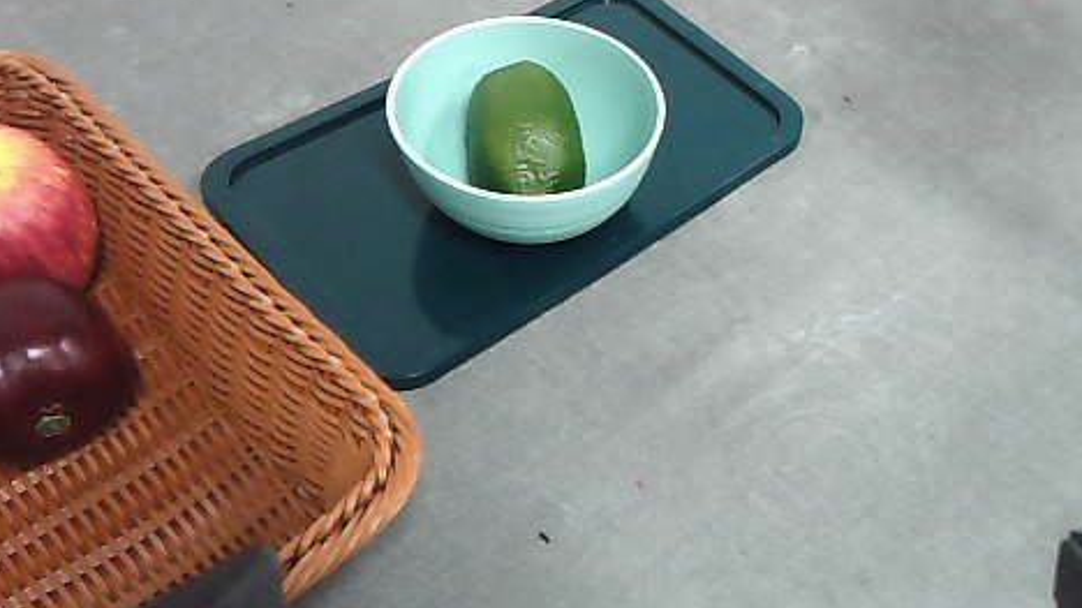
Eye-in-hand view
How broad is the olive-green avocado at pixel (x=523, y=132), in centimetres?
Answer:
5.1 cm
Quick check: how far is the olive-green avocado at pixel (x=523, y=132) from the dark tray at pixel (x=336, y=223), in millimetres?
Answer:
99 mm
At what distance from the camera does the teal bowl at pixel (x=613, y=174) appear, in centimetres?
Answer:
44.6 cm
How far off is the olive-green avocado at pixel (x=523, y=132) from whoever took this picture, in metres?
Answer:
0.460 m
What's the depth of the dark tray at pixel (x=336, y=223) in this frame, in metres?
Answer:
0.481 m
